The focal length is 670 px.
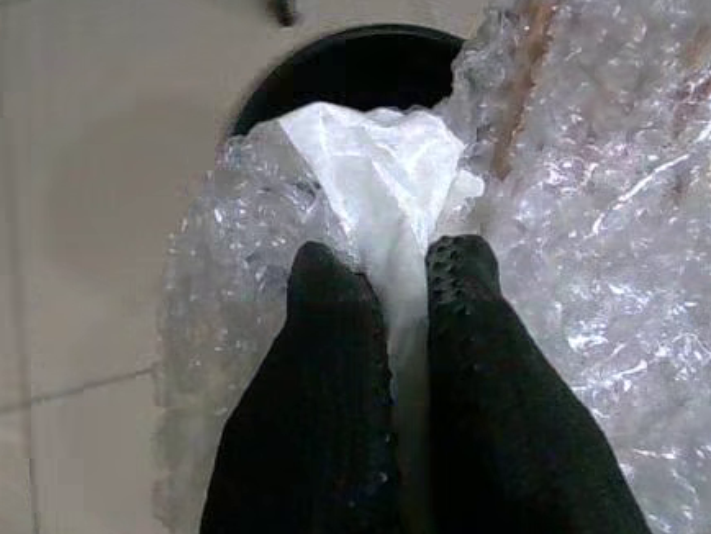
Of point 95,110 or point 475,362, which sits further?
point 95,110

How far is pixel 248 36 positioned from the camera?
86.5cm

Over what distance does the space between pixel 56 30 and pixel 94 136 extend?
0.583 feet

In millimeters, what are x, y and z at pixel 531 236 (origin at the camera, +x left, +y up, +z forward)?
(-31, 5, 116)

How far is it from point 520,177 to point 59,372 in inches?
29.75

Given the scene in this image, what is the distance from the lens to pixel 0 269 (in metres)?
0.797

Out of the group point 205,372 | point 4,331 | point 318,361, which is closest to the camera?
point 318,361

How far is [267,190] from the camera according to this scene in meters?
0.113

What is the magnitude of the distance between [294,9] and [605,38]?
0.798 metres

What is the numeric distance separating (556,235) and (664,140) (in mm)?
30

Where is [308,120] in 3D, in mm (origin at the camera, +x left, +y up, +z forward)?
(8, 24, 109)

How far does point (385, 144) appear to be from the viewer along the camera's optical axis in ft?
0.348

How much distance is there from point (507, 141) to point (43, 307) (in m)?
0.779

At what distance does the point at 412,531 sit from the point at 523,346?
24 millimetres

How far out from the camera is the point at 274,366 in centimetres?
7.1

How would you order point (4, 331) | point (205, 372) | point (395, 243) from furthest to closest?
point (4, 331)
point (205, 372)
point (395, 243)

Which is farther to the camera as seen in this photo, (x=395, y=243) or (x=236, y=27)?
(x=236, y=27)

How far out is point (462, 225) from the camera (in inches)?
4.50

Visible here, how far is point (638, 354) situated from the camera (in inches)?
4.85

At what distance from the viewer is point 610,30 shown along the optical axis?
125 mm

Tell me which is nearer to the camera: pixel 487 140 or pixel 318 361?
pixel 318 361

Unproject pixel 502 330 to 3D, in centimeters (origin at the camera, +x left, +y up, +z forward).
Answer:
(-1.6, -0.7, 7.2)

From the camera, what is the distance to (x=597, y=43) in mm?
124
